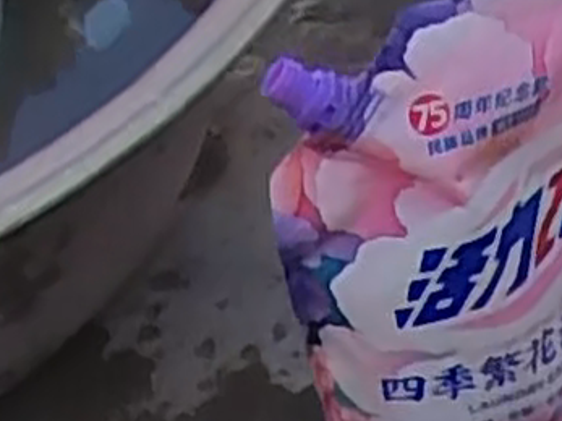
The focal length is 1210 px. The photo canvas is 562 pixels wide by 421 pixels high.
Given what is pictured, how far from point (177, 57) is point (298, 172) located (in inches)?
2.67

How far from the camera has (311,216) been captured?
450mm

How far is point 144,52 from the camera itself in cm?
77.6

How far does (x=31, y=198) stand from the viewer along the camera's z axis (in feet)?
1.359

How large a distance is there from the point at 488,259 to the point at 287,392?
0.661ft

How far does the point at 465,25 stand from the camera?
41.8cm

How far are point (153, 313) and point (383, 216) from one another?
0.815 feet

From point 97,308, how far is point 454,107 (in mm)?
288

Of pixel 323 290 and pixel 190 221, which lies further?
pixel 190 221

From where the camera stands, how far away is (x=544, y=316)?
19.64 inches

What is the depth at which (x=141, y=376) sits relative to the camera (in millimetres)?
639

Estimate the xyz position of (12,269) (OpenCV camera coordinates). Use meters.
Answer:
(-0.106, 0.024, 0.500)

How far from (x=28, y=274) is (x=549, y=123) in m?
0.220

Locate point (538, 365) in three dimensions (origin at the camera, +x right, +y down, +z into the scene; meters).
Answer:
(0.111, 0.067, 0.510)

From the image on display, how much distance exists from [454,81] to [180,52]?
0.111 meters

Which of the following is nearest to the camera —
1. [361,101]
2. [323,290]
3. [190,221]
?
[361,101]

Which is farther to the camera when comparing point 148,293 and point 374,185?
point 148,293

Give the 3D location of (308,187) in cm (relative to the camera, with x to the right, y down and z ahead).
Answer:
(1.0, -0.9, 44.3)

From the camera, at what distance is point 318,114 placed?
41.9 cm

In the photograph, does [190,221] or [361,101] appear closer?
[361,101]

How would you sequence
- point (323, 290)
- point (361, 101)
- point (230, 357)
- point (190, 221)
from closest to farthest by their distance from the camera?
point (361, 101)
point (323, 290)
point (230, 357)
point (190, 221)

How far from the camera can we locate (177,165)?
745 millimetres

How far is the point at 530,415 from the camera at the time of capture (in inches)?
20.65
